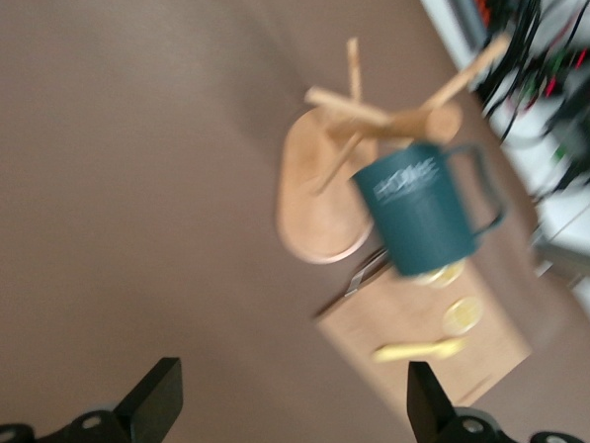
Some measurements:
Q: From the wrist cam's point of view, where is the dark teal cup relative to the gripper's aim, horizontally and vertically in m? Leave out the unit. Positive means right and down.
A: [+0.076, -0.088]
